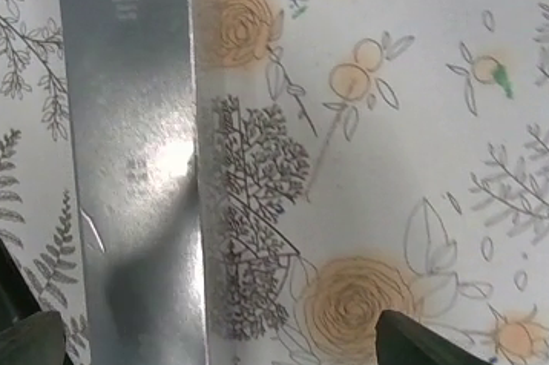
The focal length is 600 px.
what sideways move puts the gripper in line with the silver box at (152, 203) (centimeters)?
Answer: left: 1.8
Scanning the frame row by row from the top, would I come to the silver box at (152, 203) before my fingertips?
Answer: yes
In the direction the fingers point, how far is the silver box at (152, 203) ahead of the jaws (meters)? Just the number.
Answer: 0.037
